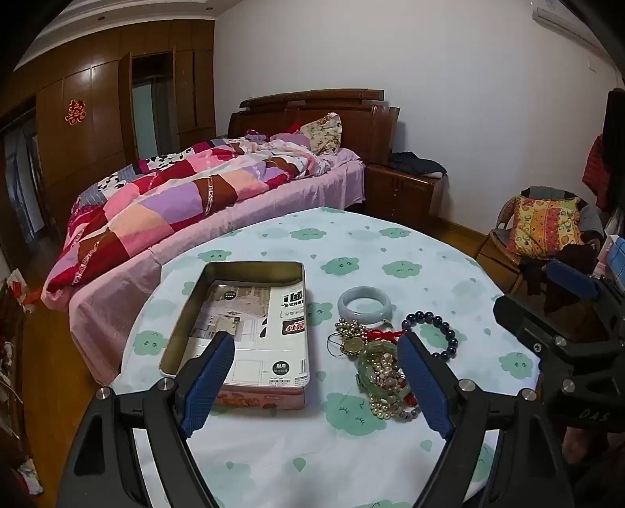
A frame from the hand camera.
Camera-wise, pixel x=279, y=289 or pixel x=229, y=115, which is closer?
Pixel x=279, y=289
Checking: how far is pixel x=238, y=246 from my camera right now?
45.7 centimetres
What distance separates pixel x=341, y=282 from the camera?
37.6 centimetres
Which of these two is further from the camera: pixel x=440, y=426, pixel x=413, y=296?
Pixel x=413, y=296
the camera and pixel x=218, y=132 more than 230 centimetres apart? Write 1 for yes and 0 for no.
1
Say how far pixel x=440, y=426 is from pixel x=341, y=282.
31.8 centimetres
